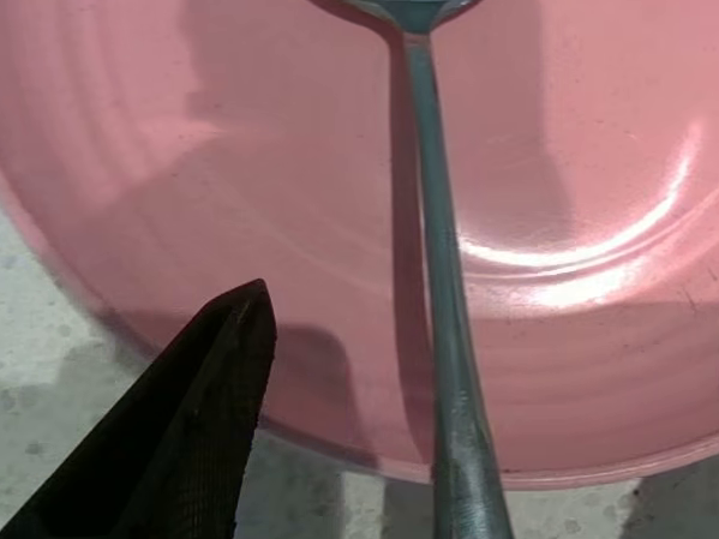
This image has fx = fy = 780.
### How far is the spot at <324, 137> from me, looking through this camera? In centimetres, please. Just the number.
15.8

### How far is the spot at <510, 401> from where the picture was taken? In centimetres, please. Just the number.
14.1

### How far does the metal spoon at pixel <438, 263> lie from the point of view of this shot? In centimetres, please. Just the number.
13.8

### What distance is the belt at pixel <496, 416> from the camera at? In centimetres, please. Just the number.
no belt in this image

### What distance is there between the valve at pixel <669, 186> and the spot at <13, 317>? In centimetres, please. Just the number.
not found

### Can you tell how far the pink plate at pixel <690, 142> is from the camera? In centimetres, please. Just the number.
15.3

